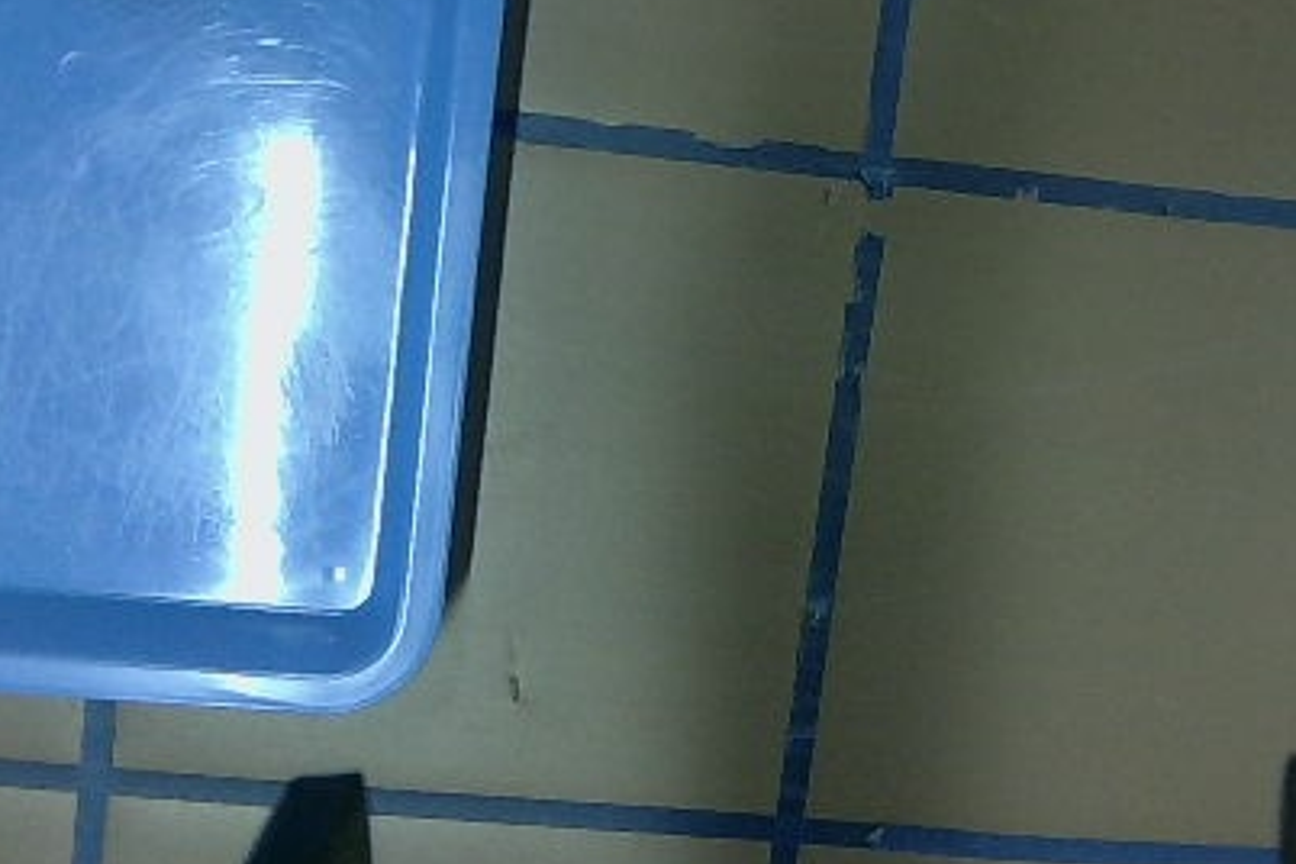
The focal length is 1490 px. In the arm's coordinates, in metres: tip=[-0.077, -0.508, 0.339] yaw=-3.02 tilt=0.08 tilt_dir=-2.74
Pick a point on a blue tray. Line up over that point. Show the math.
Blue tray: pixel (185, 114)
Going straight down, the gripper lands at: (661, 342)
Error right in the picture ≈ -0.152 m
Error up in the picture ≈ 0.080 m
Picture right, in the arm's axes = (cos(yaw), sin(yaw)) = (cos(-3.02), sin(-3.02)) = (-0.993, -0.121)
Picture up, in the arm's axes = (-sin(yaw), cos(yaw)) = (0.121, -0.993)
Move = error right × picture right + error up × picture up = -0.152 × (-0.993, -0.121) + 0.080 × (0.121, -0.993) = (0.161, -0.061) m
New position = tip + move = (-0.077, -0.508) + (0.161, -0.061) = (0.084, -0.569) m
Length of the move = √(0.161² + (-0.061)²) = 0.172 m
Lined up before moving (within 0.02 m)? 0.172 ≥ 0.02, so no
